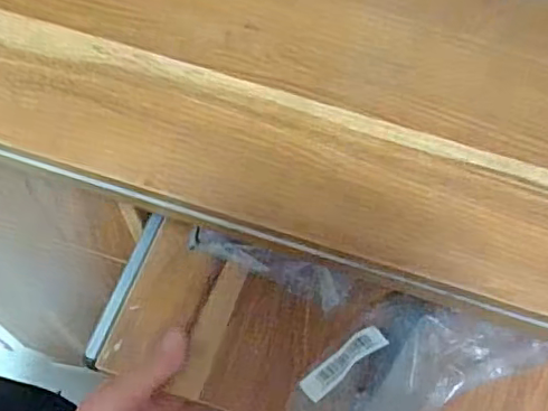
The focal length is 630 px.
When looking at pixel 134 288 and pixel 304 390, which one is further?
pixel 134 288

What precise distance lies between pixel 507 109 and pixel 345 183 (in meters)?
0.10

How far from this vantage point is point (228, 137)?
333 mm

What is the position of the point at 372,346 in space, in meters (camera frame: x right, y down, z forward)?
(0.058, 0.082, 0.352)

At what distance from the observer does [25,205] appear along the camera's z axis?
106.4 cm

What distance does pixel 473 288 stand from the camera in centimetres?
28.9

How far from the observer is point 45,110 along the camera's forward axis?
340 millimetres

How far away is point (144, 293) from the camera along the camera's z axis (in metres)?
0.39

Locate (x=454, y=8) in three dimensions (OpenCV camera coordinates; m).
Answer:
(0.108, -0.114, 0.382)

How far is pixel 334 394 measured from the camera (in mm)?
340

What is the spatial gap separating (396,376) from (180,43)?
224 millimetres

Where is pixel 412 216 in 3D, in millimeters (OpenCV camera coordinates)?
(69, 7, 309)

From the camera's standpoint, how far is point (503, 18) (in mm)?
376

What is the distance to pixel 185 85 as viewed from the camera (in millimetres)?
348

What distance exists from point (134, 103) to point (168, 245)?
102mm

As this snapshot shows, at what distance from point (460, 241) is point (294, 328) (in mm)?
127

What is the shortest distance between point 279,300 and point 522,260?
154mm

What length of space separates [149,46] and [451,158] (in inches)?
6.97

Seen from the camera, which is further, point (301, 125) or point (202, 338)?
point (202, 338)

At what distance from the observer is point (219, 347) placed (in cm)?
37.4
